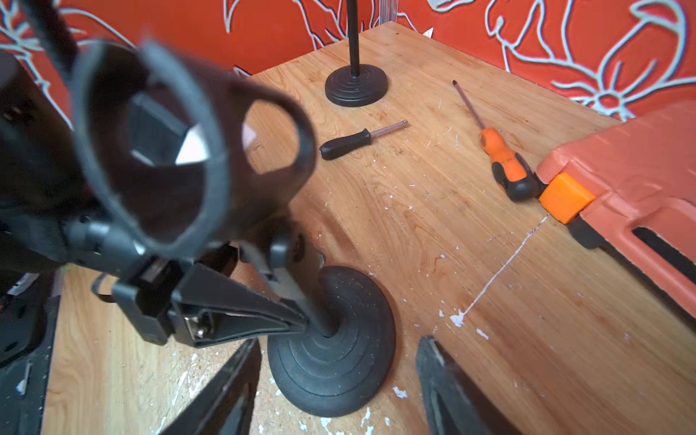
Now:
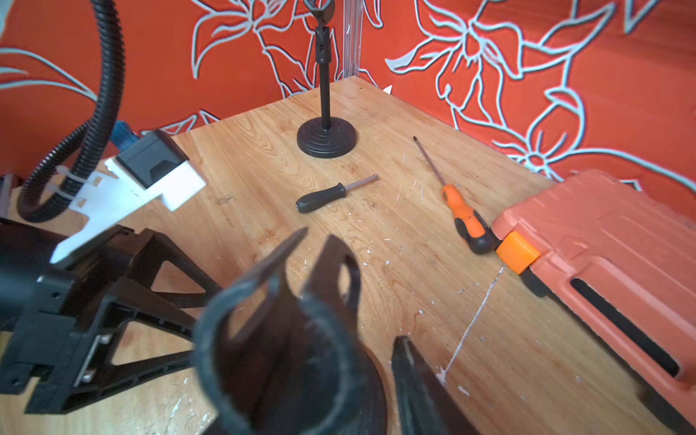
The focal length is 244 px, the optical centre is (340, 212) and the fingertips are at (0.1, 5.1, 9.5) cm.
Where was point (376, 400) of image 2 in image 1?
[385, 330]
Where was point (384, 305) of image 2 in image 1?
[403, 248]
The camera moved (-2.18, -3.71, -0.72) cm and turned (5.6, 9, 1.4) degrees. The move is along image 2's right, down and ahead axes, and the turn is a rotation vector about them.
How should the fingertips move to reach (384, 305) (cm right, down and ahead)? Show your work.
In image 1: (403, 248)
Lens distortion: small, but non-square pixels can throw off triangulation
Depth by eye ≈ 27.4 cm
Right of the camera ≈ 5.0 cm
Down from the camera ≈ 9.8 cm
Offset = (right, down, depth) - fingertips = (5.0, 9.8, 27.4) - (0.1, 5.1, 9.5) = (4.9, 4.7, 17.9) cm
Is that point where the fingertips would close? no
